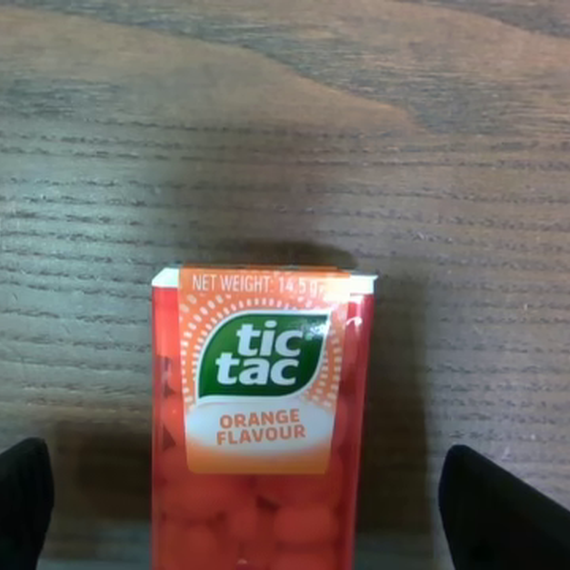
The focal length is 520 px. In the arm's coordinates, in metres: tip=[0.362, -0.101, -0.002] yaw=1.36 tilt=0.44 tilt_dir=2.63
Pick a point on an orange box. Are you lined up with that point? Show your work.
Orange box: pixel (258, 326)
Where the gripper would land: (237, 476)
Gap right in the picture ~ 0.003 m
Gap up in the picture ~ 0.030 m
Picture right, in the arm's axes = (cos(yaw), sin(yaw)) = (cos(1.36), sin(1.36)) = (0.209, 0.978)
Picture up, in the arm's axes = (-sin(yaw), cos(yaw)) = (-0.978, 0.209)
Move = gap right * picture right + gap up * picture up = 0.003 * (0.209, 0.978) + 0.030 * (-0.978, 0.209) = (-0.029, 0.009) m
Goal = tip + move = (0.362, -0.101) + (-0.029, 0.009) = (0.333, -0.092) m
Distance to move = sqrt((-0.029)**2 + 0.009**2) = 0.030 m
Lined up (within 0.02 m)? 0.030 >= 0.02, so no
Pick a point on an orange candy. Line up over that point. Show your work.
Orange candy: pixel (304, 523)
Where the gripper would land: (237, 476)
Gap right in the picture ~ 0.011 m
Gap up in the picture ~ -0.005 m
Picture right, in the arm's axes = (cos(yaw), sin(yaw)) = (cos(1.36), sin(1.36)) = (0.209, 0.978)
Picture up, in the arm's axes = (-sin(yaw), cos(yaw)) = (-0.978, 0.209)
Move = gap right * picture right + gap up * picture up = 0.011 * (0.209, 0.978) + (-0.005) * (-0.978, 0.209) = (0.007, 0.010) m
Goal = tip + move = (0.362, -0.101) + (0.007, 0.010) = (0.369, -0.091) m
Distance to move = sqrt(0.007**2 + 0.010**2) = 0.012 m
Lined up already (within 0.02 m)? 0.012 < 0.02, so yes
